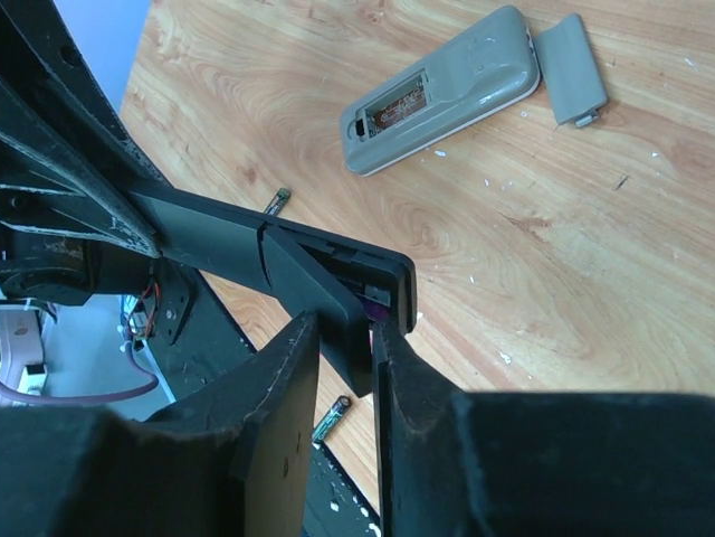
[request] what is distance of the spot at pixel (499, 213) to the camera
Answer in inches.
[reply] Approx. 10.2 inches
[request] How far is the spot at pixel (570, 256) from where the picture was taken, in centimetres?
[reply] Approx. 23.2 centimetres
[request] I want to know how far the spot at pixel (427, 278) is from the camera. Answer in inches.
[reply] Approx. 11.4 inches
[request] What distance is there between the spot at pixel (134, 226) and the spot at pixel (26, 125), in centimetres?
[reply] Approx. 5.1 centimetres
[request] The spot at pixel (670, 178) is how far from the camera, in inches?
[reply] Approx. 8.1 inches
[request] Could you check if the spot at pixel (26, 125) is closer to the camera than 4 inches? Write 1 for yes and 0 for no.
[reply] 0
